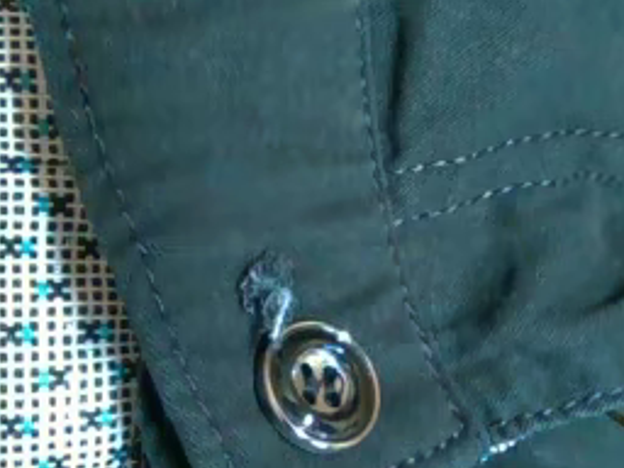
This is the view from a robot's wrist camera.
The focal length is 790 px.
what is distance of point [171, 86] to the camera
4.3 inches

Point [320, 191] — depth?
4.8 inches

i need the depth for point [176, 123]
4.3 inches

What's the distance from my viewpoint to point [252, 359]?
4.1 inches

